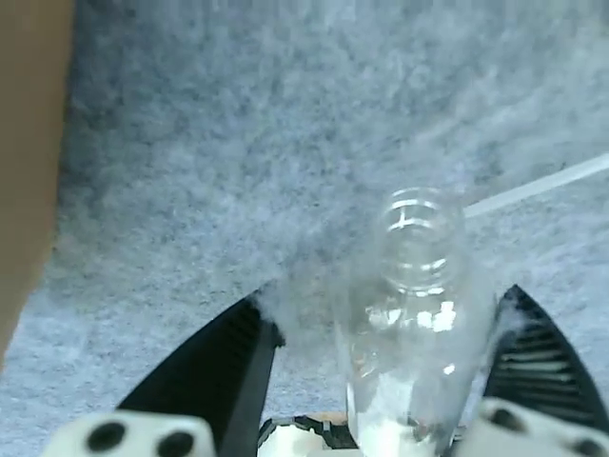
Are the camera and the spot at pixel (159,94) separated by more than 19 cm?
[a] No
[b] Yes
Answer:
[a] No
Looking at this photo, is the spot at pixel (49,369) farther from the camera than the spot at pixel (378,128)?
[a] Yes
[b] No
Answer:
[a] Yes
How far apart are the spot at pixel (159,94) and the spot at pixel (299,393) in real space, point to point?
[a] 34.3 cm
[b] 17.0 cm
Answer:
[b] 17.0 cm
